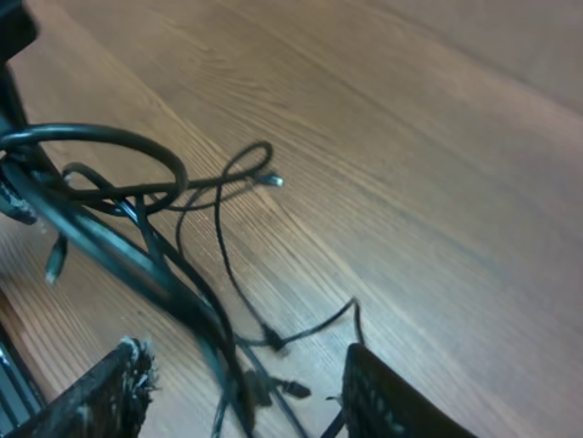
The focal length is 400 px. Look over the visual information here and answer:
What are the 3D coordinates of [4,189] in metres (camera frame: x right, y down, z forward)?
(-0.081, -0.008, 0.103)

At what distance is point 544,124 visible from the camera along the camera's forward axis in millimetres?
560

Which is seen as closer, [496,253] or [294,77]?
[496,253]

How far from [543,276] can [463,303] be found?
0.319 ft

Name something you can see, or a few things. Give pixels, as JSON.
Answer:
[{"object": "cables", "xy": [152, 268]}]

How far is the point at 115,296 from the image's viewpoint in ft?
1.567

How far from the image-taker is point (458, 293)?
18.52 inches

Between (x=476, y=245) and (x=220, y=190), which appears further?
(x=220, y=190)

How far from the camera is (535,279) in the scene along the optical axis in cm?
47.5

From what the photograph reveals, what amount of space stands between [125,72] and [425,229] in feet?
1.734

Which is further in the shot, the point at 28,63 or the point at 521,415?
the point at 28,63

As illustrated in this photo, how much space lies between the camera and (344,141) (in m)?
0.561

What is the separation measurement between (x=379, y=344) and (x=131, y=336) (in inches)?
11.37

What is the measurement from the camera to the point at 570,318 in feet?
1.499

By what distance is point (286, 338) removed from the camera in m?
0.453

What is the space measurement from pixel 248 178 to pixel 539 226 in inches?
14.32

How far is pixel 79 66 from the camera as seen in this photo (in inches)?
25.45

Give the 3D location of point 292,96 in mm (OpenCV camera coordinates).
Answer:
(-1, -184, 597)
